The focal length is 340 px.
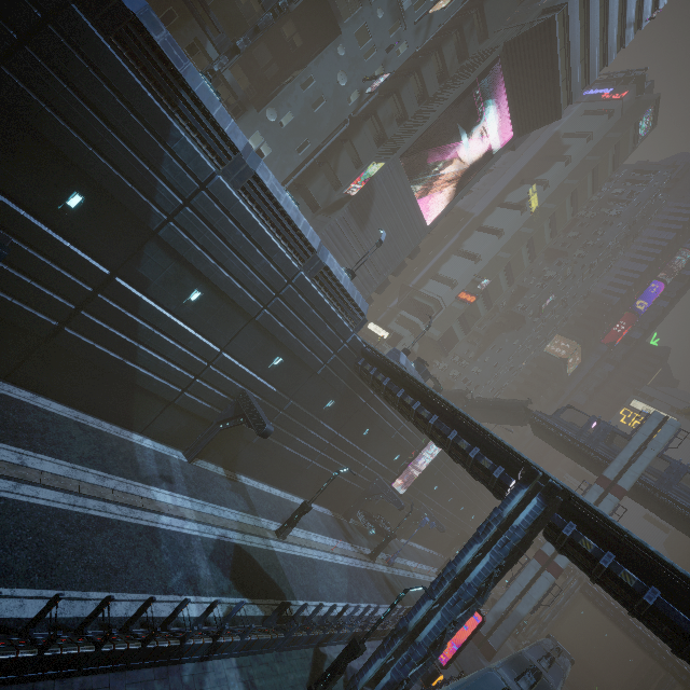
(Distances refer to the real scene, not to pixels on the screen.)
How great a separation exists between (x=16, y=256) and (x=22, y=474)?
749 centimetres

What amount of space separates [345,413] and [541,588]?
2382 centimetres

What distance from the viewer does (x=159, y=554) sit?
41.2ft

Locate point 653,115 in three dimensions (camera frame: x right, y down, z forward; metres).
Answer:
(56.80, -42.13, 63.44)

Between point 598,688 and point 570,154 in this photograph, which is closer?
point 570,154

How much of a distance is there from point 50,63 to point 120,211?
4.50m

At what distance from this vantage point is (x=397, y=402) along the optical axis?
66.9 ft

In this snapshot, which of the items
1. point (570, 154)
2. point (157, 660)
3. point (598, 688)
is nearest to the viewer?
point (157, 660)

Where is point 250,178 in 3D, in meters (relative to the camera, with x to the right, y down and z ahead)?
(-4.28, -7.56, 15.66)

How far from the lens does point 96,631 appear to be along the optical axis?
9.00 m

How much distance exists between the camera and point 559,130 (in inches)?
2537

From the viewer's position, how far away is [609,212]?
73.4m

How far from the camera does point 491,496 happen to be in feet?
175

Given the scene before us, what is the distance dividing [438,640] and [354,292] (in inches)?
720

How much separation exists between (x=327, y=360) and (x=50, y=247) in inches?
576

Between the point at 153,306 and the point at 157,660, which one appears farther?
the point at 153,306

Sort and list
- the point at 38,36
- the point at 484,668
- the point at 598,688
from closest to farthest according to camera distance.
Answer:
the point at 38,36 → the point at 484,668 → the point at 598,688

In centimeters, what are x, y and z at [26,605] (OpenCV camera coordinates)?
(-771, 630, 835)

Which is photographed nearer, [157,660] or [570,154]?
[157,660]

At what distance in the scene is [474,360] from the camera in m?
75.4

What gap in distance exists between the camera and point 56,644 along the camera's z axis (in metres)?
7.32

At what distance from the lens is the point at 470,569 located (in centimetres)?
1625

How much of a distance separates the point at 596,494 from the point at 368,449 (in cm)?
2171
